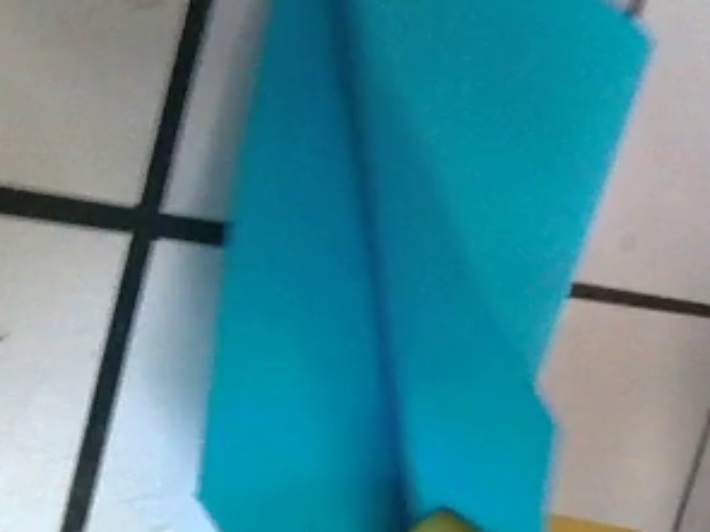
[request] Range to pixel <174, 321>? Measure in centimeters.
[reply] 14.6 centimeters
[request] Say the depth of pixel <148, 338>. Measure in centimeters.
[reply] 14.4 centimeters
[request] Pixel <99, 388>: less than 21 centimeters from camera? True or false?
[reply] True
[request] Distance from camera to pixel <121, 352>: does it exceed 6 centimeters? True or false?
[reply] True
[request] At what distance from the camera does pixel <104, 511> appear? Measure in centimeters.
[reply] 14.7 centimeters
